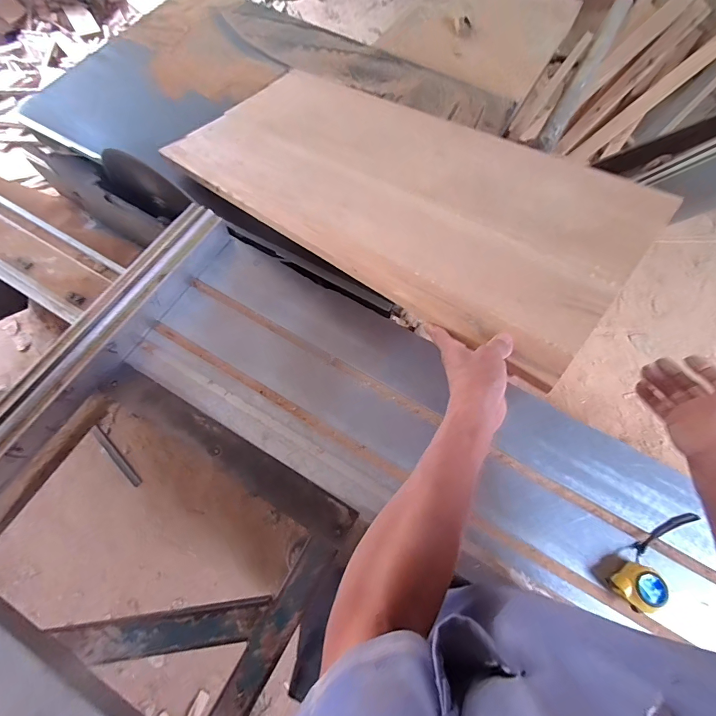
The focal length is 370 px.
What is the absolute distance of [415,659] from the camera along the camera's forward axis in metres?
0.230

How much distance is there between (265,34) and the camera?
97.2cm

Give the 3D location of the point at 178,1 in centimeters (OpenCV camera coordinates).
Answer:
(-49.4, -98.1, 101.3)

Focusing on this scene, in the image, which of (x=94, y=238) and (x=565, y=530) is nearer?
(x=565, y=530)

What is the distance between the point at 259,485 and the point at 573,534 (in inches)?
18.70

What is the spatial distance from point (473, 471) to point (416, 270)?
0.287 m

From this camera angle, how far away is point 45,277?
0.766m

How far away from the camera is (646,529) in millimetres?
546

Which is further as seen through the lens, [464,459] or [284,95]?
[284,95]

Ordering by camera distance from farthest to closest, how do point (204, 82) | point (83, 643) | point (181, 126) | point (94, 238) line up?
1. point (94, 238)
2. point (204, 82)
3. point (181, 126)
4. point (83, 643)

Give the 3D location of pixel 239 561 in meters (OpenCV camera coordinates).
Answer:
(-0.420, 0.719, 1.303)

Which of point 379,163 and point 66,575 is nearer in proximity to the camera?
point 379,163

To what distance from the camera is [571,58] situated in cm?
98.7

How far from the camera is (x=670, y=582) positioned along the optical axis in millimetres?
529

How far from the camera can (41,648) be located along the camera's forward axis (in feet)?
1.648

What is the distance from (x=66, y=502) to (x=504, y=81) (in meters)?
1.924

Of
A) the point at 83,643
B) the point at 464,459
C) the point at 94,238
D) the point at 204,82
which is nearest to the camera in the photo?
the point at 464,459

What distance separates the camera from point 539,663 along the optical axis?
0.752 feet

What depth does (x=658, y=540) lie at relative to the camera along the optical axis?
1.784ft

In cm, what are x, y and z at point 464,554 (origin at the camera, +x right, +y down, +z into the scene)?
(15.2, 28.1, 52.8)

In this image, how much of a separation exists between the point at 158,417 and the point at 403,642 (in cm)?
50.5

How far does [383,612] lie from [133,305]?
577 millimetres

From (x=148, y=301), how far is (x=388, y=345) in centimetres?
41.2
